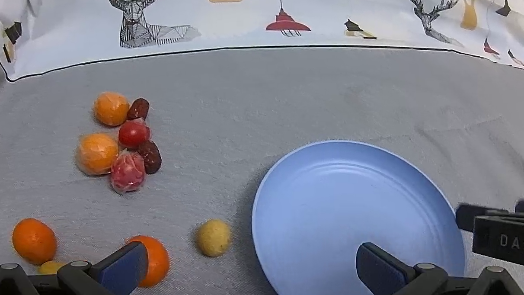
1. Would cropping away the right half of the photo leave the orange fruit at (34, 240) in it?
Yes.
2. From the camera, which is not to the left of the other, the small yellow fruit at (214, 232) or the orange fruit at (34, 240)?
The small yellow fruit.
